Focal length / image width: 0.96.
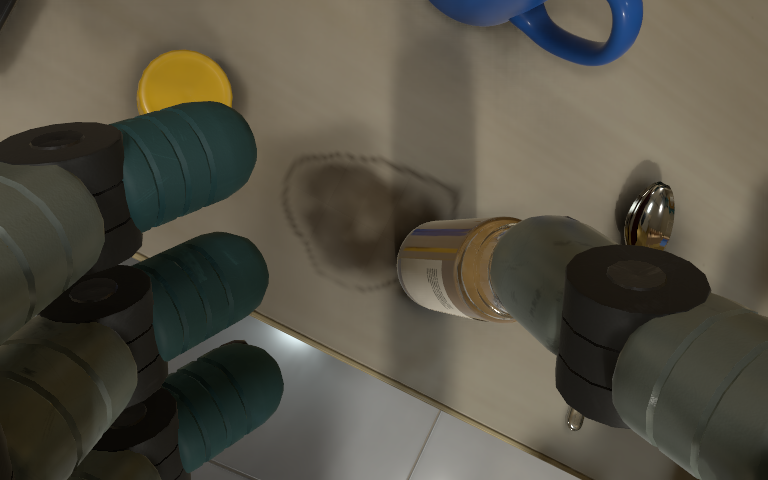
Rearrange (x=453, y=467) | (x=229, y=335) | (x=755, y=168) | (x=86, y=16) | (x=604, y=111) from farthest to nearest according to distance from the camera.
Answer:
(x=453, y=467)
(x=229, y=335)
(x=755, y=168)
(x=604, y=111)
(x=86, y=16)

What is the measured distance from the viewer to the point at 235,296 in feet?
0.62

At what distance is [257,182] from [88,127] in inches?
6.76

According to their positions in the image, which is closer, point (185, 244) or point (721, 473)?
point (721, 473)

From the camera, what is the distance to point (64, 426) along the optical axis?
14.3 centimetres

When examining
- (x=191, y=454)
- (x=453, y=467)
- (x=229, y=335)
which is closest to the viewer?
(x=191, y=454)

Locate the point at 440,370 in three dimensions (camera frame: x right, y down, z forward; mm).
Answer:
(28, 64, 362)

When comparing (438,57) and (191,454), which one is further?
(438,57)

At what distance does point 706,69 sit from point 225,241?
12.97 inches

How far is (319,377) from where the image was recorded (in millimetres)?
1215

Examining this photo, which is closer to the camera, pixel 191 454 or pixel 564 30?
pixel 191 454

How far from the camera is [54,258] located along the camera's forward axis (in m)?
0.13

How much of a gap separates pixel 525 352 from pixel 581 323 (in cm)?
22.1

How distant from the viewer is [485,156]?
0.37 m

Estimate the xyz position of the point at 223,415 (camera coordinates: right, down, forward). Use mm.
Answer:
(-43, 47, 199)

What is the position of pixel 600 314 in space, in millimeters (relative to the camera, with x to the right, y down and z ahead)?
(46, 16, 156)

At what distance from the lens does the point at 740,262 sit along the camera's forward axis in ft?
1.39

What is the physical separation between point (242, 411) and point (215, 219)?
141mm

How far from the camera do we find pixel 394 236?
353 mm

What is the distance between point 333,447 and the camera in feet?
4.01

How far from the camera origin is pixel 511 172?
375 millimetres

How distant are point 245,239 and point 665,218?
0.900 ft

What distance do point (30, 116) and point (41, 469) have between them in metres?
0.21
